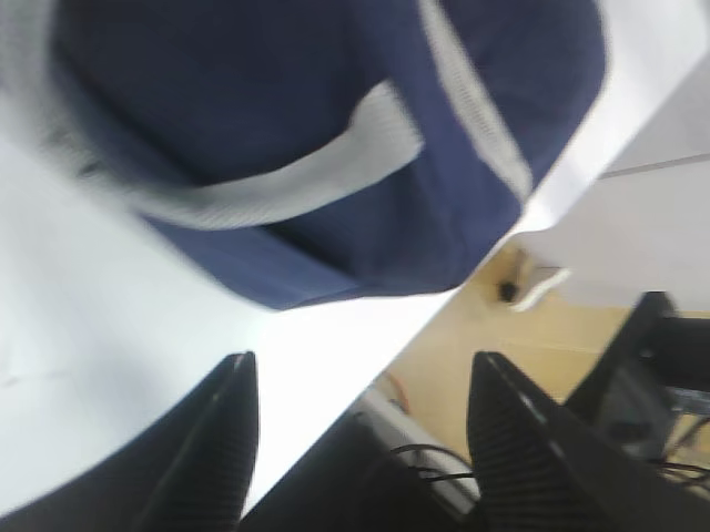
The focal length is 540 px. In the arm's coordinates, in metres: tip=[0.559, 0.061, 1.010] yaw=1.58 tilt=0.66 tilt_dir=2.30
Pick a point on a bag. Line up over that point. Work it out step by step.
Bag: pixel (328, 150)
Going straight down, the gripper lands at: (163, 318)
Error right in the picture ≈ 0.006 m
Error up in the picture ≈ 0.060 m
Picture right, in the arm's axes = (cos(yaw), sin(yaw)) = (cos(1.58), sin(1.58)) = (-0.009, 1.000)
Picture up, in the arm's axes = (-sin(yaw), cos(yaw)) = (-1.000, -0.009)
Move = error right × picture right + error up × picture up = 0.006 × (-0.009, 1.000) + 0.060 × (-1.000, -0.009) = (-0.060, 0.005) m
New position = tip + move = (0.559, 0.061) + (-0.060, 0.005) = (0.499, 0.066) m
Distance to move = √((-0.060)² + 0.005²) = 0.060 m
Lined up already (within 0.02 m)? 0.060 ≥ 0.02, so no
